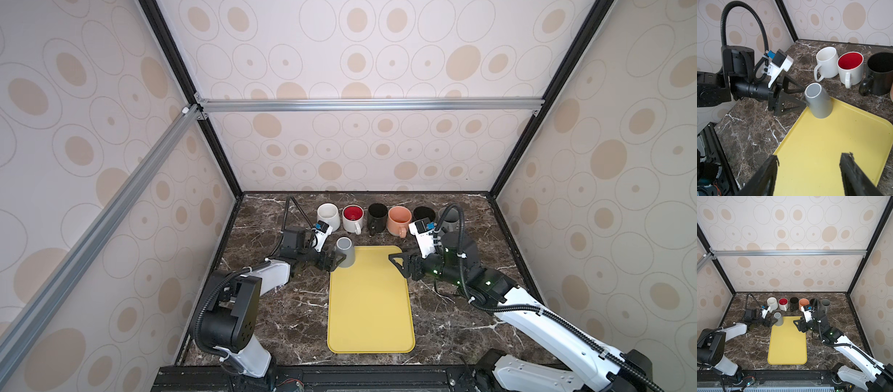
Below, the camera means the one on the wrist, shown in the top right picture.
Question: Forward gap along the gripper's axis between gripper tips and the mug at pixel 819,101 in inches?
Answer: About 8.6 inches.

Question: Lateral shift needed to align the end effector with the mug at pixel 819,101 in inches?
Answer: About 1.3 inches right, I think.

